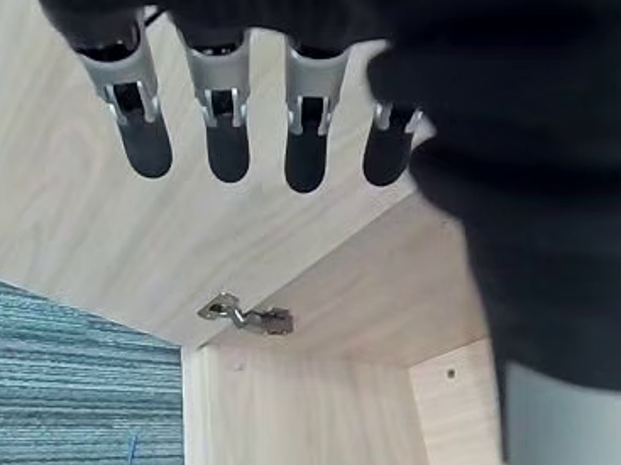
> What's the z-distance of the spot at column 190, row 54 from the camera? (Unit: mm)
145 millimeters.
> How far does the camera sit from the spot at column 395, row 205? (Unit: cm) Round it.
34 centimeters.
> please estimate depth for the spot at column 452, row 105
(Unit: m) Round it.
0.06 meters.
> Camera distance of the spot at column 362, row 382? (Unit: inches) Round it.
24 inches.
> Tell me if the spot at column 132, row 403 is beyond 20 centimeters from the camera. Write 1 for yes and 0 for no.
1
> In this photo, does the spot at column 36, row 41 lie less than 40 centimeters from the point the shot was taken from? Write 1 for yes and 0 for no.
1
